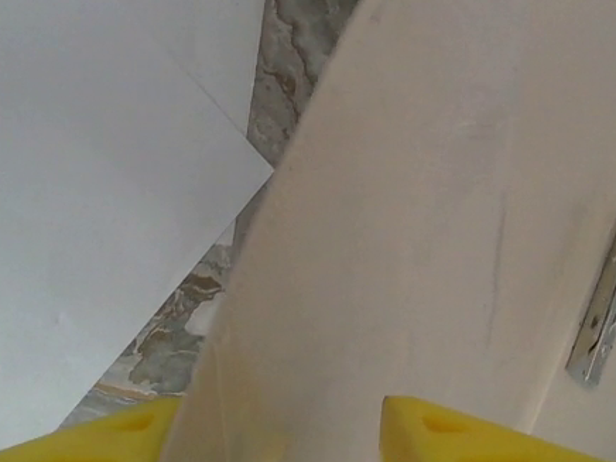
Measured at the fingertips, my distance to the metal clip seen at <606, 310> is 0.257 m.
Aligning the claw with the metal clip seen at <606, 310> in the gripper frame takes 0.167 m right and 0.095 m down.
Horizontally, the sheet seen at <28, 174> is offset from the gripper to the left.
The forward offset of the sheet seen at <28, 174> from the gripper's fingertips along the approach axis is 0.084 m.
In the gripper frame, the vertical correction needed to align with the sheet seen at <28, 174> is 0.013 m up.
